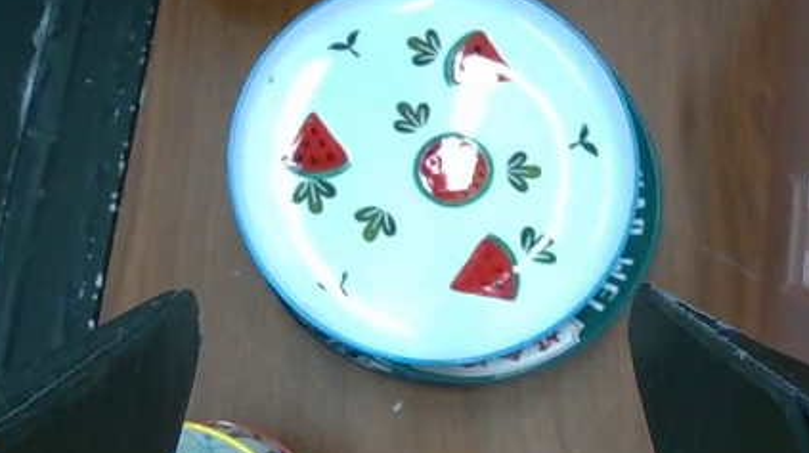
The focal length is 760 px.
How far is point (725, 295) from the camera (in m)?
0.398
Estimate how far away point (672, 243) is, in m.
0.407
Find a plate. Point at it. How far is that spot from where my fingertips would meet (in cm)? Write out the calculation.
Where the fingertips would meet: at (411, 307), depth ~ 14.9 cm
Plate: at (435, 146), depth ~ 38.8 cm
Ahead = object depth - fingertip depth = 38.8 - 14.9 = 23.9 cm
Right of the fingertips ~ 1.0 cm
Down from the fingertips ~ -5.4 cm
Straight-line distance = sqrt(ahead**2 + right**2 + down**2) = sqrt(23.9**2 + 1.0**2 + (-5.4)**2) = 24.5 cm
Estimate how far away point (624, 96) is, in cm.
38.7
